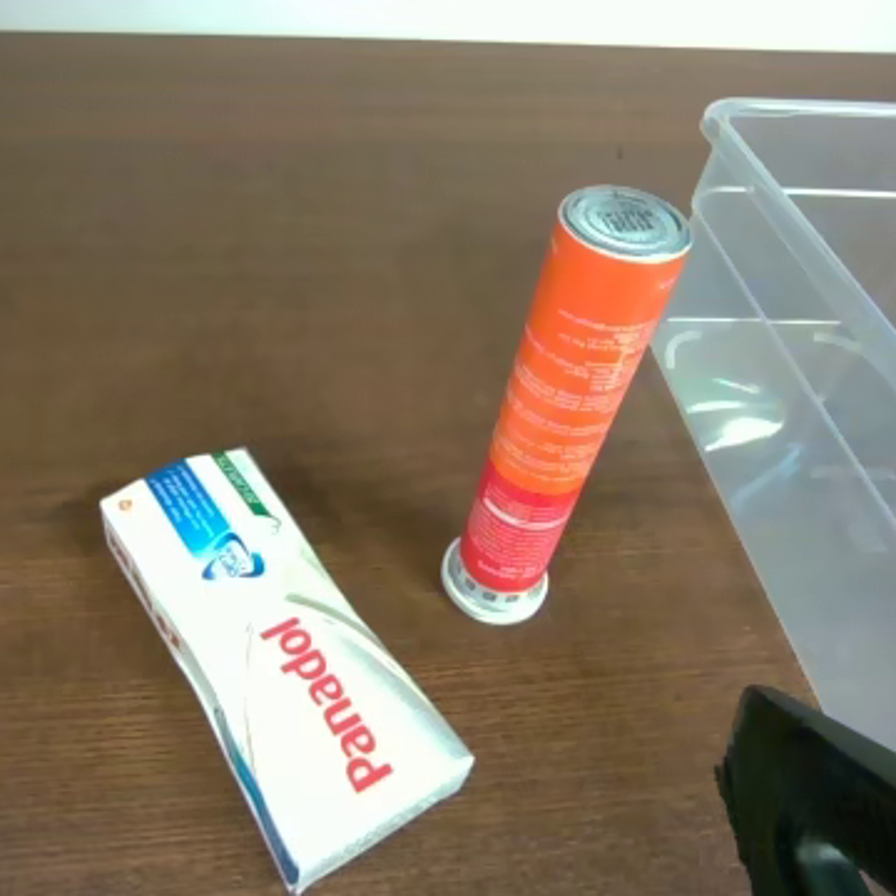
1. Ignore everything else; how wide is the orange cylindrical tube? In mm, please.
25 millimeters
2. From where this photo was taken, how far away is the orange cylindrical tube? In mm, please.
161 millimeters
